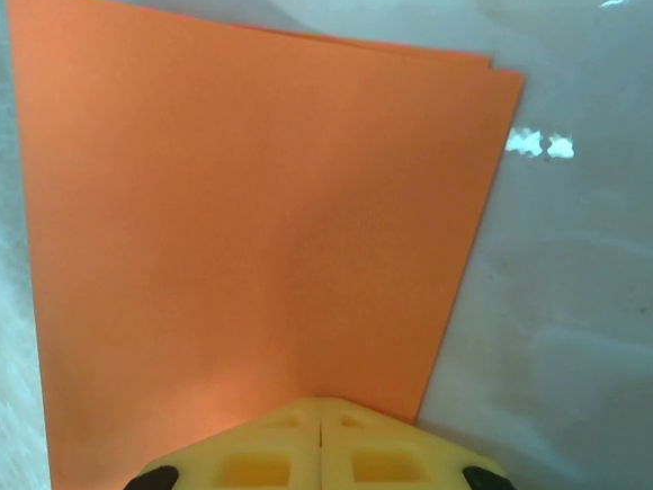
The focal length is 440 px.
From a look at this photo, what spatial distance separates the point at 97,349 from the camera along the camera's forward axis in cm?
13.4

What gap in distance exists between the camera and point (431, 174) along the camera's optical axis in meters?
0.068

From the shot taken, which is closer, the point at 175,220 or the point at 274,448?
the point at 274,448

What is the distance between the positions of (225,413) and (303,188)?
0.215ft

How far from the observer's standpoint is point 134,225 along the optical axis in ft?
0.359

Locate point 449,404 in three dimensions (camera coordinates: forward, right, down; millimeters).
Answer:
(76, 21, 28)

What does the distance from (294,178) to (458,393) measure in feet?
0.155

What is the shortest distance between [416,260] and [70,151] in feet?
0.293

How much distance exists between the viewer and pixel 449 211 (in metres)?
0.067

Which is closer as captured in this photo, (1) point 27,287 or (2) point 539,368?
(2) point 539,368

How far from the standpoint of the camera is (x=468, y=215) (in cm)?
6.6

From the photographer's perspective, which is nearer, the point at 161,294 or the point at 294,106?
the point at 294,106

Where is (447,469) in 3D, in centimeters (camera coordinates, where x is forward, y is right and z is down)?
(6.2, 1.7, 3.2)

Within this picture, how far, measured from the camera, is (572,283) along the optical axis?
2.39 inches

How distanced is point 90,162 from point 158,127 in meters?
0.026

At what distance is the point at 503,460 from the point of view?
0.241 feet

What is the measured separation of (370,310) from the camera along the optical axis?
0.263 feet

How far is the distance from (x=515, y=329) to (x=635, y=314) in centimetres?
1.5

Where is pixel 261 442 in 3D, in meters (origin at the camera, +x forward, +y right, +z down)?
(0.070, -0.010, 0.032)

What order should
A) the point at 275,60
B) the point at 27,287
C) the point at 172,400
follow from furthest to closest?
the point at 27,287
the point at 172,400
the point at 275,60

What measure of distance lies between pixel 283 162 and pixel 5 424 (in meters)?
0.234

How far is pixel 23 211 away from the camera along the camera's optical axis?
0.145 metres

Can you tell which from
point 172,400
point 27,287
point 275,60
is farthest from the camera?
point 27,287
